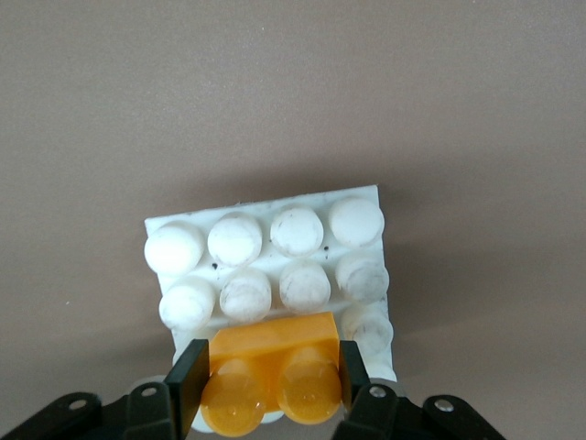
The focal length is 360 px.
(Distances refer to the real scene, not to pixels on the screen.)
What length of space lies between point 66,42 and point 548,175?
0.270 meters

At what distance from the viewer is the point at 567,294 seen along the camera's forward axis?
0.225 meters

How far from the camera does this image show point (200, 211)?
193 millimetres

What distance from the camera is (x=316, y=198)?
0.195 metres

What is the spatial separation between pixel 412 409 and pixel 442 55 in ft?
0.564

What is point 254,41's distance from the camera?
0.588 ft

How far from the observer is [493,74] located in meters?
0.192

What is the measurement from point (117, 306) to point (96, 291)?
0.015m

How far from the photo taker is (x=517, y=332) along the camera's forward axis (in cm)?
22.9

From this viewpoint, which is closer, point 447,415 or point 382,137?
point 447,415

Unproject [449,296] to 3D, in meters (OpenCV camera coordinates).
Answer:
(0.096, 0.045, 0.220)

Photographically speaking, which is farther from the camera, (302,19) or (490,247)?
(490,247)

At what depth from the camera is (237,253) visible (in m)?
0.181

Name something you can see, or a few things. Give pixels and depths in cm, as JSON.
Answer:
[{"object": "yellow block", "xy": [272, 372], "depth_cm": 15.3}]

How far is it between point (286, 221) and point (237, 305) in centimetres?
5.1

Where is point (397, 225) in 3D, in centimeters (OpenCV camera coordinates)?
(6.0, 0.1, 20.8)

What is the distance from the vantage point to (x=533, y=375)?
0.778 feet

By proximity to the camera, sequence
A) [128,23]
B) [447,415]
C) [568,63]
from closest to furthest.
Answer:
[447,415] → [128,23] → [568,63]
